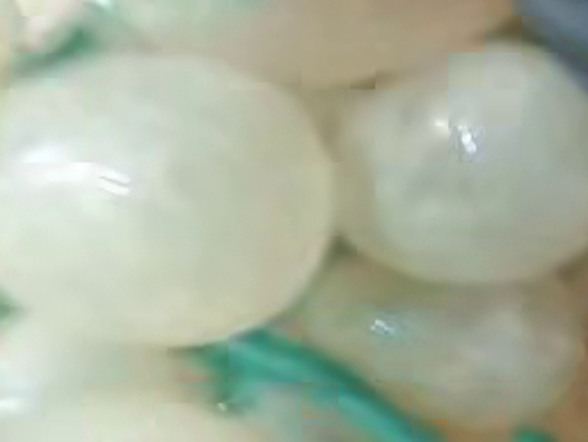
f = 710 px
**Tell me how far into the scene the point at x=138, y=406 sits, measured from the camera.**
About 6.7cm.

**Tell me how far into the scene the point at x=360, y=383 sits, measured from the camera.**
About 7.3cm.

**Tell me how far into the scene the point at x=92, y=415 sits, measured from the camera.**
About 6.6cm.

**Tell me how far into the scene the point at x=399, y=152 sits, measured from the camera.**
About 6.0cm.

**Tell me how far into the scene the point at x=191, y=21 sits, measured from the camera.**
About 5.9cm.

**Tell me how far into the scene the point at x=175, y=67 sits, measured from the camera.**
About 6.1cm.

